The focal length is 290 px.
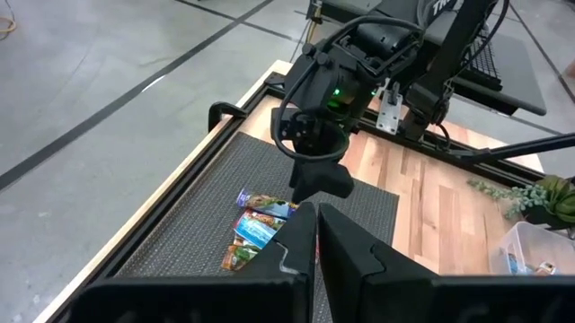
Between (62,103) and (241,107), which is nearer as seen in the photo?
(241,107)

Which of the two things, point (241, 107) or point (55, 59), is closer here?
point (241, 107)

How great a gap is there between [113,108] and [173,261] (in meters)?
1.73

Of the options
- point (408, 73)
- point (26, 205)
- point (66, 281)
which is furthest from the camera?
point (26, 205)

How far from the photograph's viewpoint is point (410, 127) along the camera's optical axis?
685mm

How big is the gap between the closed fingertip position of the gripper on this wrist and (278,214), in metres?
0.38

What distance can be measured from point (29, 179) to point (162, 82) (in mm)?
1001

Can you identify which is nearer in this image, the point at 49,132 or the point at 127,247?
the point at 127,247

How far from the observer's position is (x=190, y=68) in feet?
7.31

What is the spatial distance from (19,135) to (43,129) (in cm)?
10.5

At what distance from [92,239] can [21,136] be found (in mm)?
807

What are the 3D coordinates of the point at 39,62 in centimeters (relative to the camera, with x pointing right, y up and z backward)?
(-170.3, 69.5, -195.9)

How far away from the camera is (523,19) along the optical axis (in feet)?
14.43

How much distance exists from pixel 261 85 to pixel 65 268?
1.08 m

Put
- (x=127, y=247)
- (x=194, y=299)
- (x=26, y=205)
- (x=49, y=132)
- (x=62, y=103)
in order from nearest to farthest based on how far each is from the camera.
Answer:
(x=194, y=299), (x=127, y=247), (x=26, y=205), (x=49, y=132), (x=62, y=103)

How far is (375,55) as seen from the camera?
34.4 cm

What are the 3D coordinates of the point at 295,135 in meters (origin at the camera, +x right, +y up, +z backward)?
(0.007, 0.037, -0.376)

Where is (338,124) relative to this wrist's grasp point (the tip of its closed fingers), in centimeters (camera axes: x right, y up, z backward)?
(5.2, 7.1, -26.8)

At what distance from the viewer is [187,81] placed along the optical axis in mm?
2117

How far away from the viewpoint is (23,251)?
1.14 metres

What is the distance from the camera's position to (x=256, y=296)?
3.5 cm

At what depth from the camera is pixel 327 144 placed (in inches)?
15.14

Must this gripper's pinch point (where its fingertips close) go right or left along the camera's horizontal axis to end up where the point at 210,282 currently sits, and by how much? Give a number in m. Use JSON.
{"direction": "left", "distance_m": 0.020}

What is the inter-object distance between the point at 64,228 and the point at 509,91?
5.697ft

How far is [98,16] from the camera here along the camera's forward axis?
2.50 metres

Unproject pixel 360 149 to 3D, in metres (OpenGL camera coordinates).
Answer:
(0.159, 0.034, -0.657)

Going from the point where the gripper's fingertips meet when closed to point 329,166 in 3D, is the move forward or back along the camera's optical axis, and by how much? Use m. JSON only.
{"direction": "forward", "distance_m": 0.247}
